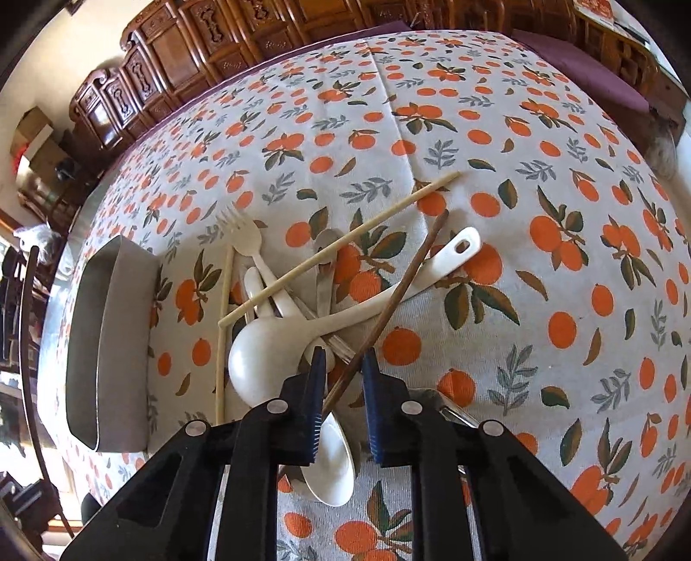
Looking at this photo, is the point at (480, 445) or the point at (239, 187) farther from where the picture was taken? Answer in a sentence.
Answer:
The point at (239, 187) is farther.
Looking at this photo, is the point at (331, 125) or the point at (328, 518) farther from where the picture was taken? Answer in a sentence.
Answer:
The point at (331, 125) is farther.
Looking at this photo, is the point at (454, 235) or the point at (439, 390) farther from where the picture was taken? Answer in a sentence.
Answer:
The point at (454, 235) is farther.
